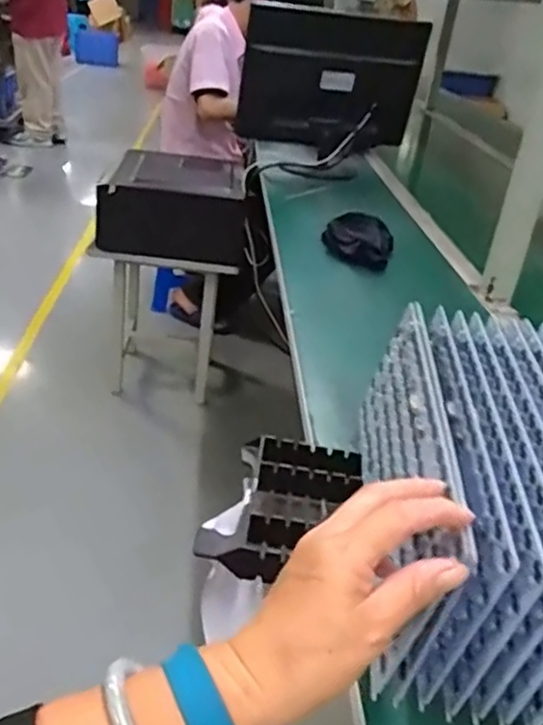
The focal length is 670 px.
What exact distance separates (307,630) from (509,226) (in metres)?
0.811

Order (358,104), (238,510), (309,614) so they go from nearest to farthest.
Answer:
(309,614)
(238,510)
(358,104)

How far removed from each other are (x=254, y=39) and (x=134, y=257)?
2.250 feet

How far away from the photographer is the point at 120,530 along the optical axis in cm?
179.7

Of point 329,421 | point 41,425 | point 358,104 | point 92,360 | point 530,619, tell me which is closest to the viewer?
point 530,619

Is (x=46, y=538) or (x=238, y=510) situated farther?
(x=46, y=538)

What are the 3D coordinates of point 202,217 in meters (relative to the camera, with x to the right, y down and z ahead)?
(-0.191, -0.397, 1.827)

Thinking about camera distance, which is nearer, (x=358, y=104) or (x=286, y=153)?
(x=358, y=104)

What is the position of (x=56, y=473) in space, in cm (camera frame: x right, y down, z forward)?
(-57.1, 29.4, 178.8)

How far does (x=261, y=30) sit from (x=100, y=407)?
42.74 inches

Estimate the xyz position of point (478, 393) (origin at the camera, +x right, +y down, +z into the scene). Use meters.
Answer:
(0.153, 0.022, 0.506)

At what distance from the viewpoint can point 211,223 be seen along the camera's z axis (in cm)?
184.5

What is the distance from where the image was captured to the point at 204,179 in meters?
1.924

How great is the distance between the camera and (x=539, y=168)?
0.946 m

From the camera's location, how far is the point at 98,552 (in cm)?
177.6

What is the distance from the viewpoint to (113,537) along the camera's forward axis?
5.878ft

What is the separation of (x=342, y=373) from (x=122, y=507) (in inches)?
41.37

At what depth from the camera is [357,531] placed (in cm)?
34.2

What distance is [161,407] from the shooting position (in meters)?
2.013

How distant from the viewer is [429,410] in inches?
18.60

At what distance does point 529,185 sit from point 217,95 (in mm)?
1525

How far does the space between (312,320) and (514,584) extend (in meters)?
0.615

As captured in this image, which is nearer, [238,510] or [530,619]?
[530,619]
